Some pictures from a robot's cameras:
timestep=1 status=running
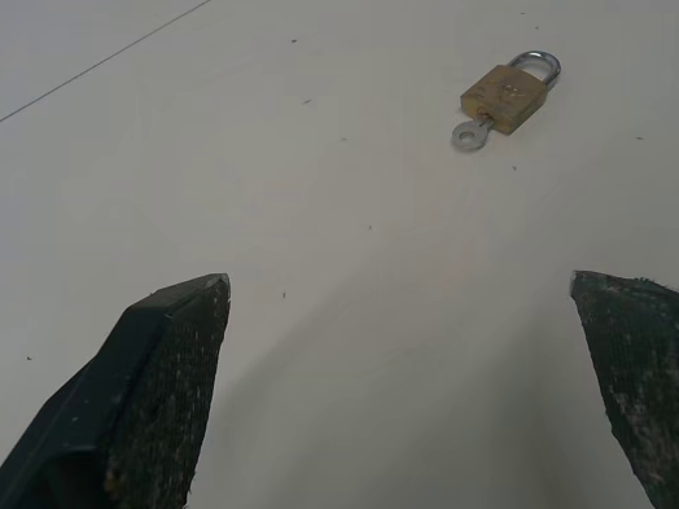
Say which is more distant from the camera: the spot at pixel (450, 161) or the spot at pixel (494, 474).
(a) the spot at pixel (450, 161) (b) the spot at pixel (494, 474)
(a)
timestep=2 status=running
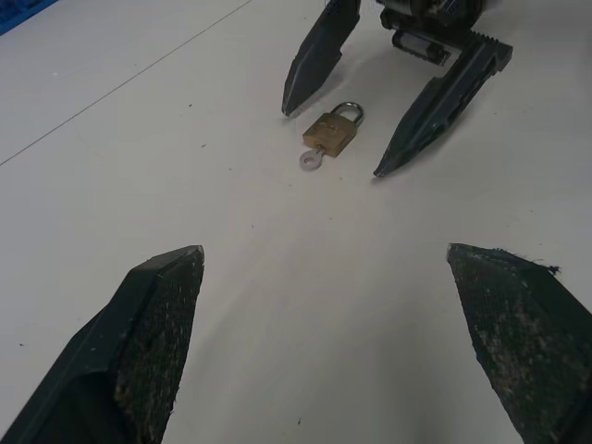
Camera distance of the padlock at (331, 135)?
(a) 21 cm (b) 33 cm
(a)
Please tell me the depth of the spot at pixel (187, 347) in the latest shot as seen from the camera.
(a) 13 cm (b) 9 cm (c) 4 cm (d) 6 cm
(b)
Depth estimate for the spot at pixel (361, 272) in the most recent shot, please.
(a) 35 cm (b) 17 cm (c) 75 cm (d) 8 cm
(b)
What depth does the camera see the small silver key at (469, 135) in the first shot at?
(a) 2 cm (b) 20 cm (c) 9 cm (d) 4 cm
(b)
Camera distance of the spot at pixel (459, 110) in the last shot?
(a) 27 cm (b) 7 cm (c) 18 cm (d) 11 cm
(c)
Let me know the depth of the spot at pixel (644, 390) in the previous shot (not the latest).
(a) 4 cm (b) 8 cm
(b)
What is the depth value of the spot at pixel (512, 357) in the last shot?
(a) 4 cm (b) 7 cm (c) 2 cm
(b)
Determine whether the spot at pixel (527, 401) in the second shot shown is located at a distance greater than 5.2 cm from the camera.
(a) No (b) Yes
(b)
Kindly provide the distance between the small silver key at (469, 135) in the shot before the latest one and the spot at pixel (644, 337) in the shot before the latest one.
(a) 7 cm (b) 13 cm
(b)
